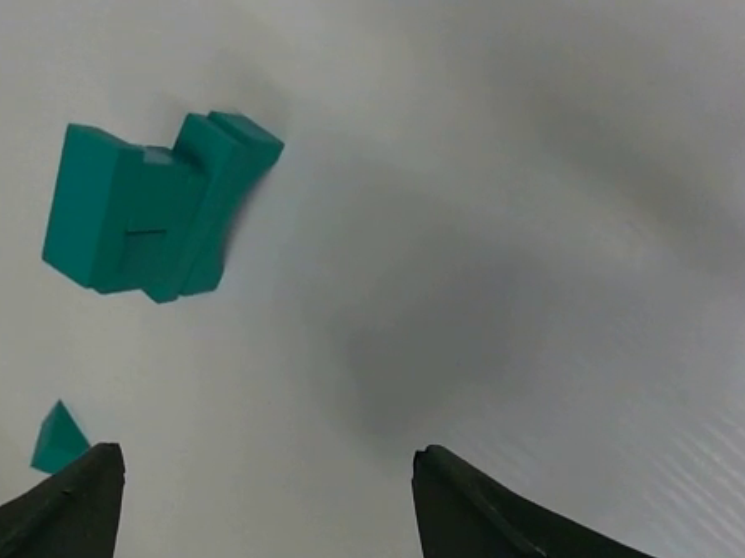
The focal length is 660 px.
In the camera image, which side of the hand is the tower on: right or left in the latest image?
left
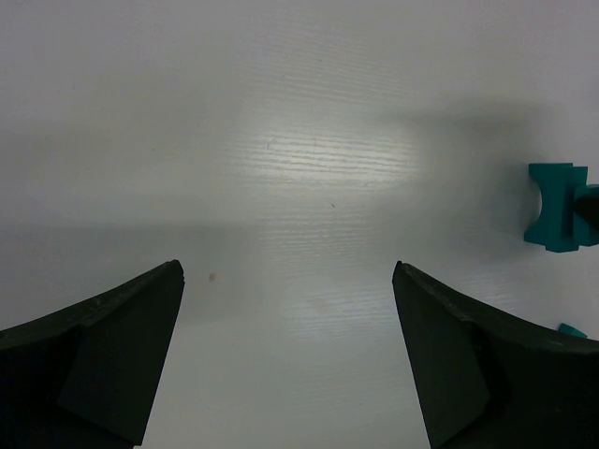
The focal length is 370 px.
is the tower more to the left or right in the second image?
right
